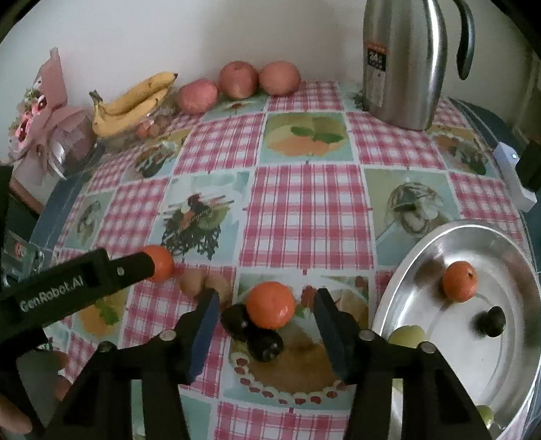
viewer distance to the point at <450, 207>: 182 mm
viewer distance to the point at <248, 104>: 351 mm
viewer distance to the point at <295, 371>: 139 mm
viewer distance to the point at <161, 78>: 317 mm
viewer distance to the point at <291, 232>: 203 mm
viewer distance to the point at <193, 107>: 347 mm
